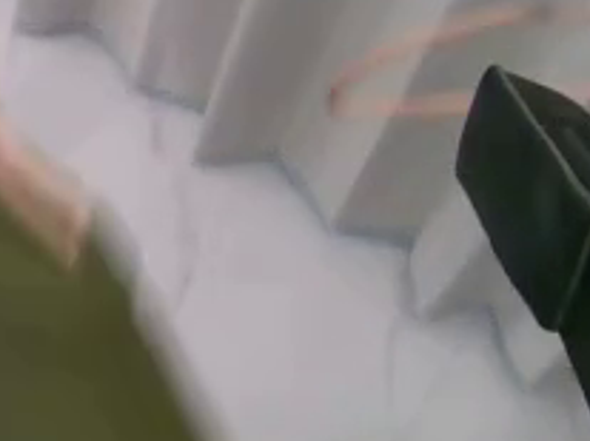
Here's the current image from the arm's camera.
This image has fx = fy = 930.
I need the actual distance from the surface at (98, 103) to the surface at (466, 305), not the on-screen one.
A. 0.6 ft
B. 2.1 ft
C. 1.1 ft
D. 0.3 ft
B.
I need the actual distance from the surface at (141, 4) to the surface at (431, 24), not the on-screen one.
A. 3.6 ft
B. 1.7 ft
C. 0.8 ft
B.
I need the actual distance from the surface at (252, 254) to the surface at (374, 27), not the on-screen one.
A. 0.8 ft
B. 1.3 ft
B.
